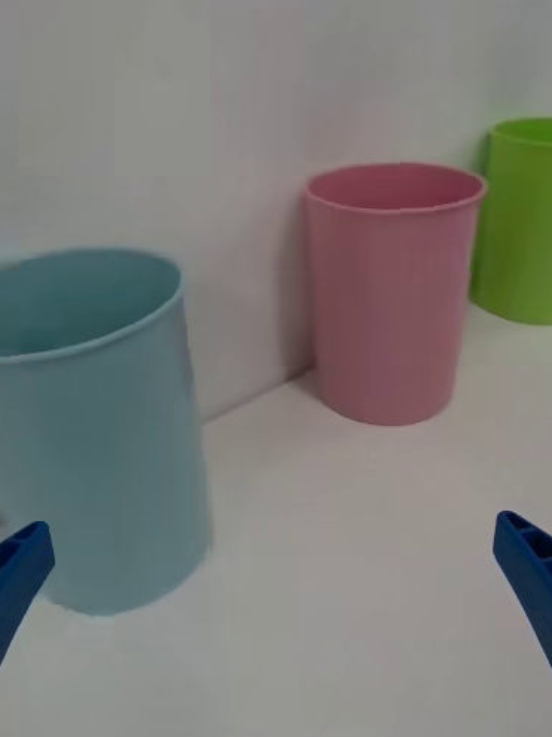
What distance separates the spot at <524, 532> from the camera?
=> 0.130 metres
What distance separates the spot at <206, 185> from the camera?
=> 0.509 metres
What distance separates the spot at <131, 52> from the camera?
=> 0.430 metres
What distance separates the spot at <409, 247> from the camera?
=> 0.485 metres
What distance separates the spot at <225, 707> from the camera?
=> 0.353 metres
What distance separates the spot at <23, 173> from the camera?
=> 0.420 metres
